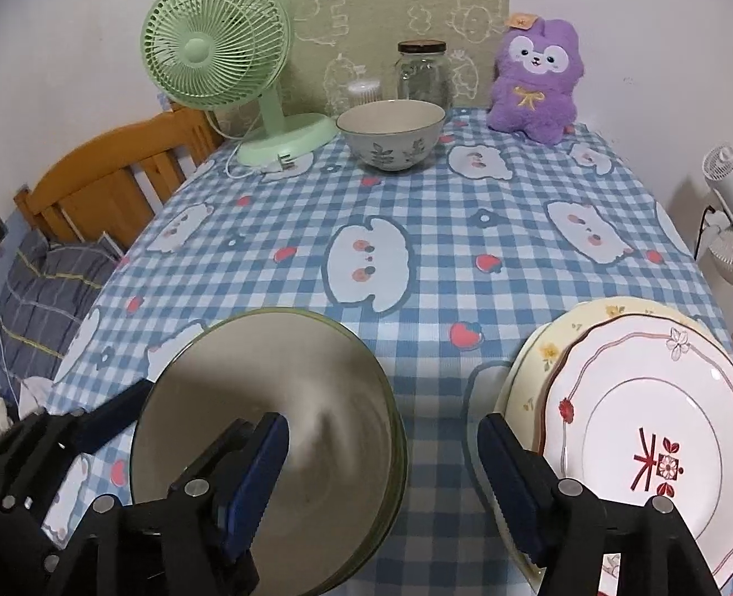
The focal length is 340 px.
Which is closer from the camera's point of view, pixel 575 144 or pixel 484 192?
pixel 484 192

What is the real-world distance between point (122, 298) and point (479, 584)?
424 mm

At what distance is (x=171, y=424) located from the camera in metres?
0.14

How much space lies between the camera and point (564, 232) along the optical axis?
11.51 inches

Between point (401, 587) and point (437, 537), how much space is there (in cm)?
3.5

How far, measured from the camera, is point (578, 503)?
0.191 feet

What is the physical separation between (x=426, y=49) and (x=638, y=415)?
0.49 metres

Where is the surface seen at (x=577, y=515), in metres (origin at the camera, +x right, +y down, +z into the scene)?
(0.048, 0.048, 0.055)

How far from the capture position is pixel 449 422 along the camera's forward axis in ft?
0.63

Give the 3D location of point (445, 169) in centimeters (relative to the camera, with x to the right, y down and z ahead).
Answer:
(9.4, -15.8, 38.9)

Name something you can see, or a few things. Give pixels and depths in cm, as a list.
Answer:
- plates (658,438): 13.3 cm

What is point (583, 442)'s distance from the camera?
0.454ft

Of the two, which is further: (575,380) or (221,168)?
(221,168)

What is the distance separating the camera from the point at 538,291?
248 mm

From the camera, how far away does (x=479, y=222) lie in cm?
31.3

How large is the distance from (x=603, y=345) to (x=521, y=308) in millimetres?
85

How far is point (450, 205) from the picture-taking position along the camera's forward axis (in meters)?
0.34

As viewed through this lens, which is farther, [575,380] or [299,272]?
[299,272]
